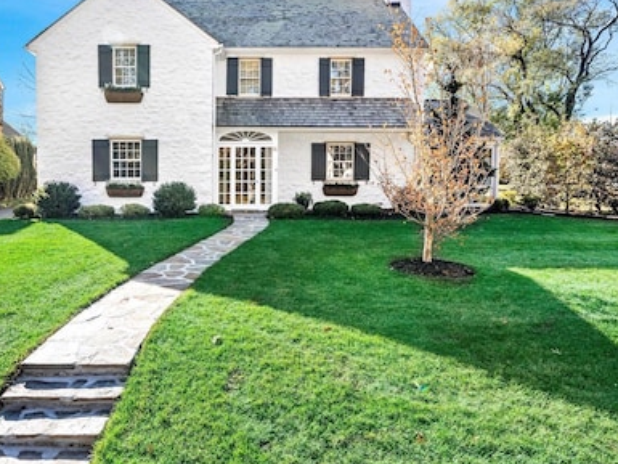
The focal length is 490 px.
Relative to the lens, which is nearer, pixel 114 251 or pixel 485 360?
pixel 485 360

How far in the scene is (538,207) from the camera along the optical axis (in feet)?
68.6

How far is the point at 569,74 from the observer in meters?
30.1

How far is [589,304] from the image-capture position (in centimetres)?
738

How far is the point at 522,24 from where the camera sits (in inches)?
1144

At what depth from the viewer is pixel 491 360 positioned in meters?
5.45

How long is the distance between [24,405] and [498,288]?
21.9 ft

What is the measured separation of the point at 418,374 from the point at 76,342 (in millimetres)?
3622

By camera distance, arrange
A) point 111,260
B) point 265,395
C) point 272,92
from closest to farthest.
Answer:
point 265,395
point 111,260
point 272,92

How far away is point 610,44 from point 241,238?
28.2 metres

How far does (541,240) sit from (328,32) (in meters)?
10.5

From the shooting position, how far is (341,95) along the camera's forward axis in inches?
703

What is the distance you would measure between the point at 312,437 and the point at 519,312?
409cm

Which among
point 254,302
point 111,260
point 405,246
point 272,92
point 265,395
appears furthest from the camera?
point 272,92

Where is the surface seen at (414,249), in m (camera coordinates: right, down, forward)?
(2.19, 0.35, 10.65)

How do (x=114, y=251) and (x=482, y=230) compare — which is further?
(x=482, y=230)

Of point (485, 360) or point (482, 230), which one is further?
point (482, 230)

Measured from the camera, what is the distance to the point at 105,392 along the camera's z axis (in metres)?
4.41

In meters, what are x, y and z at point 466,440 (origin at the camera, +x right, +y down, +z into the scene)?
(1.22, 1.64, 4.11)

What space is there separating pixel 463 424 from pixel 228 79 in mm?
15477

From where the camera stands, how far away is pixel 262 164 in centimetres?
1743

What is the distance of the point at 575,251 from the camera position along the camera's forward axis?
11.5 metres

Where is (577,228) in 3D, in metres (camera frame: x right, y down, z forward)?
(7.92, -0.14, 15.47)
